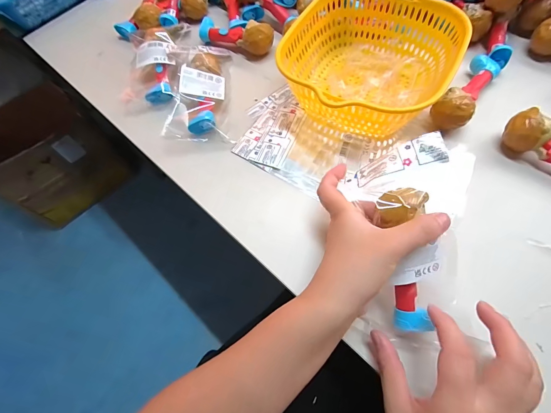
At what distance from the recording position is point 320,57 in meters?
0.437

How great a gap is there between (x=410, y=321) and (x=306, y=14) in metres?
0.381

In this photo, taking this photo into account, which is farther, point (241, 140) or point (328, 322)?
point (241, 140)

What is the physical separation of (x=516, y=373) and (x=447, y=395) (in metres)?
0.048

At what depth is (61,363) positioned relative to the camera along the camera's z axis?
1.155 meters

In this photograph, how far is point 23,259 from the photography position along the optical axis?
1.200 m

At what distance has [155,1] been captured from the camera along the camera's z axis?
1.719 feet

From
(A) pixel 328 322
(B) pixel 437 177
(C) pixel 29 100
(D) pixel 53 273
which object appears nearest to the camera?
(A) pixel 328 322

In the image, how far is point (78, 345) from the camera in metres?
1.198

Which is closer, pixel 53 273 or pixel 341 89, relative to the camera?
pixel 341 89

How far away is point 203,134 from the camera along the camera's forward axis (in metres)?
0.407

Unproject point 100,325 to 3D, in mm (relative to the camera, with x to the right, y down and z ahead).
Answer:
(-736, 502, 1243)

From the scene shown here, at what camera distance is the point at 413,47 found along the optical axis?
0.409 meters

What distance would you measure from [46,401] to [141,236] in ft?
2.203

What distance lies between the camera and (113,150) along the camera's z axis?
1.187 metres

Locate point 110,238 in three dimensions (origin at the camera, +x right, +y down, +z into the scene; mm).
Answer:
(-722, 139, 1291)

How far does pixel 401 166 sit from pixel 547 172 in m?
0.213

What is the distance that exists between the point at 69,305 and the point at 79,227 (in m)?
0.324

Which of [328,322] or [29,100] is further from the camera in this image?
[29,100]

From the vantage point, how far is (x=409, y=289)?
26.6 centimetres

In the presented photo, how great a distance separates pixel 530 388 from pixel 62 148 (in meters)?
1.277

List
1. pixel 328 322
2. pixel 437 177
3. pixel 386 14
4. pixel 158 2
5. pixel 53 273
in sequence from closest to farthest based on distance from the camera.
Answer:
pixel 328 322
pixel 437 177
pixel 386 14
pixel 158 2
pixel 53 273

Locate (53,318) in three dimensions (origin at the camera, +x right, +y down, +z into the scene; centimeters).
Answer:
(-89.8, 45.2, 119.2)
